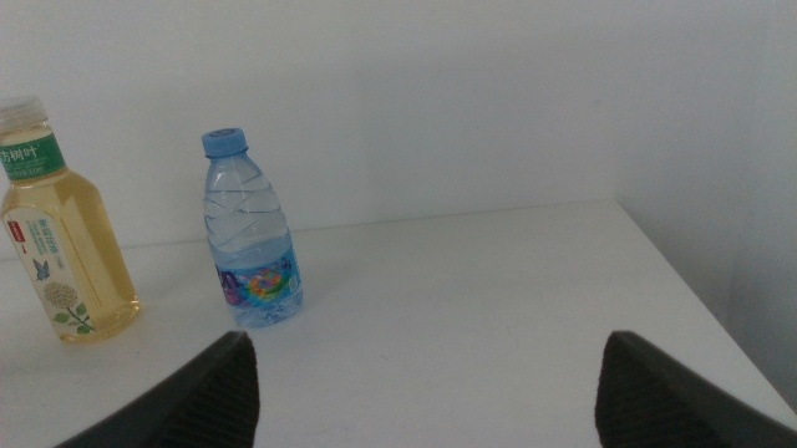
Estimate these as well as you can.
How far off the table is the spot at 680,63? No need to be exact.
0.15 metres

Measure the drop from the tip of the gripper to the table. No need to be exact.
0.19 metres

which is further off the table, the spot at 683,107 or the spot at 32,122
The spot at 32,122

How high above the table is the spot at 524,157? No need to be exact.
0.06 metres

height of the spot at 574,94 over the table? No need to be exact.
0.12 metres

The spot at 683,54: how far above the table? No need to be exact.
0.16 metres

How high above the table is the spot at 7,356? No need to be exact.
0.00 metres

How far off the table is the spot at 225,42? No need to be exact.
0.21 metres

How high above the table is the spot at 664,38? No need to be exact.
0.17 metres

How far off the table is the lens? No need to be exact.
0.26 metres

